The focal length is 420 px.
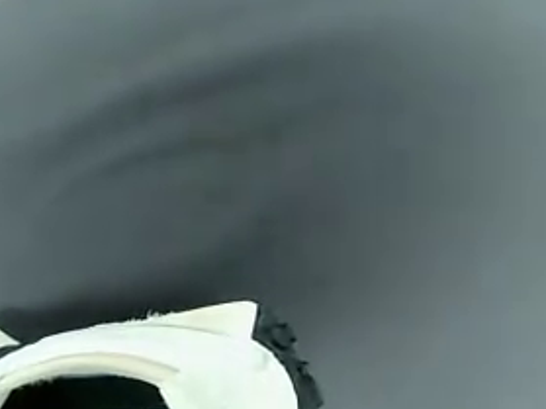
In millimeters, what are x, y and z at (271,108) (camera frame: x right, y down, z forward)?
(-1, -56, 237)

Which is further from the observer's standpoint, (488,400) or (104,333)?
(488,400)

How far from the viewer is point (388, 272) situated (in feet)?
0.734

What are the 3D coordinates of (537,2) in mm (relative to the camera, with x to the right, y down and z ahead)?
(207, -176, 256)

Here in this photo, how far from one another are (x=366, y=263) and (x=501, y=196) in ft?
0.326

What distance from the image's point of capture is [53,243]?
0.739 feet

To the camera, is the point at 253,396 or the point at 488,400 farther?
the point at 488,400

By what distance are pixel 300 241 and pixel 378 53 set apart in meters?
0.129

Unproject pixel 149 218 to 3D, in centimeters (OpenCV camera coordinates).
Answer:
(-7.0, 0.6, 22.7)

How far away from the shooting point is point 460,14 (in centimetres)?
25.0

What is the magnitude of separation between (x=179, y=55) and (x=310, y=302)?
0.552 ft

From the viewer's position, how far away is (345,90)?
23.9cm

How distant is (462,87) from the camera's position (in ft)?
0.792

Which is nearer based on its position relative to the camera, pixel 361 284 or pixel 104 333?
pixel 104 333

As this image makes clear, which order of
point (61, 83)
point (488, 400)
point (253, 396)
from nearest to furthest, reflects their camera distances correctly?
point (253, 396) < point (488, 400) < point (61, 83)

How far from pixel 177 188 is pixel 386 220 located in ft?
0.391

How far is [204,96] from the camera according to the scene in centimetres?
23.8

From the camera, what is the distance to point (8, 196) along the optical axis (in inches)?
9.05

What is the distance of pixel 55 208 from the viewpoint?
229 mm

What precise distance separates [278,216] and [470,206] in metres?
0.116

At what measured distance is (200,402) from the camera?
0.090 m

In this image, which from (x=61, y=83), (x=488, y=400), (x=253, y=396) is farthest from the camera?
(x=61, y=83)

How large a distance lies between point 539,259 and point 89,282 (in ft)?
0.918
